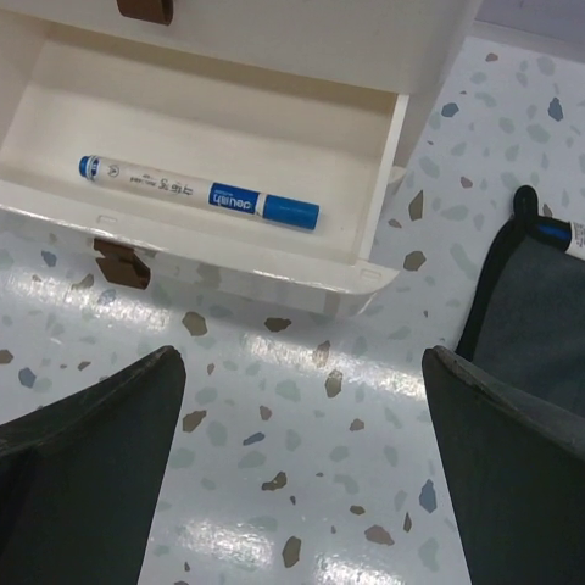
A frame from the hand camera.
- the top drawer near (x=391, y=45) left/right from fingers (millimeters; count right as positive): +38
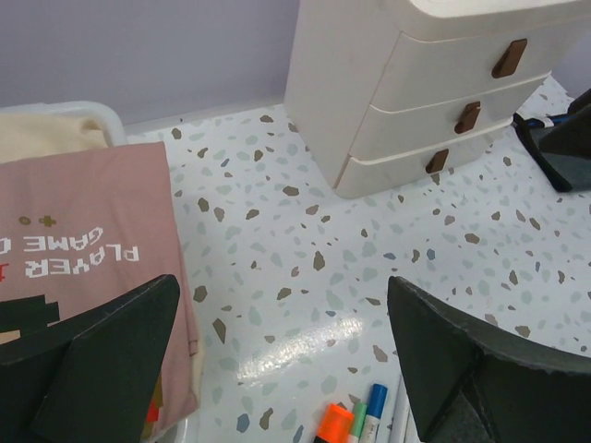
- the blue-capped marker near (x=379, y=396) left/right from fingers (millimeters; positive means right): +86
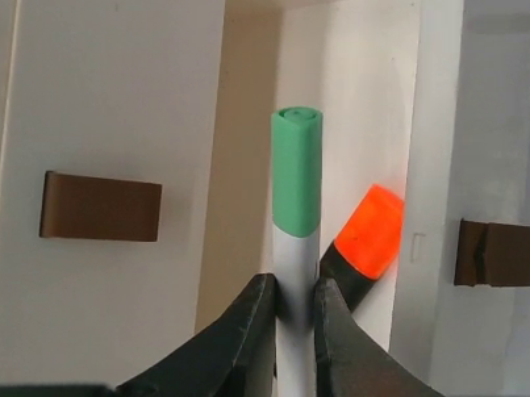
- the green-capped white marker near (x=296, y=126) left/right from fingers (millimeters; count right as positive): +2
